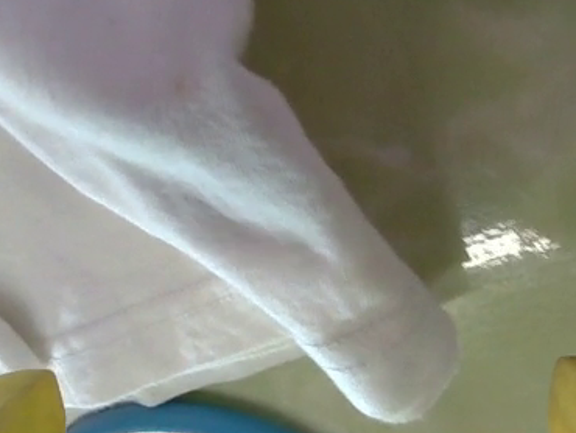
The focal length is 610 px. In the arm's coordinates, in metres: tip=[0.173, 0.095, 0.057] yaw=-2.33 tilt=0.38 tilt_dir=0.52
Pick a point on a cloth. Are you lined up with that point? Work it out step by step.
Cloth: pixel (153, 270)
Where the gripper would land: (350, 307)
Offset right in the picture: about -0.058 m
Offset up in the picture: about -0.013 m (measured in the arm's xy plane; from this camera angle, the point appears above the landing spot)
Picture right, in the arm's axes = (cos(yaw), sin(yaw)) = (cos(-2.33), sin(-2.33)) = (-0.688, -0.725)
Picture up, in the arm's axes = (-sin(yaw), cos(yaw)) = (0.725, -0.688)
Move = offset right * picture right + offset up * picture up = -0.058 * (-0.688, -0.725) + (-0.013) * (0.725, -0.688) = (0.030, 0.051) m
Goal = tip + move = (0.173, 0.095) + (0.030, 0.051) = (0.203, 0.146) m
Distance to move = sqrt(0.030^2 + 0.051^2) = 0.059 m
Lined up (within 0.02 m)? 0.059 >= 0.02, so no
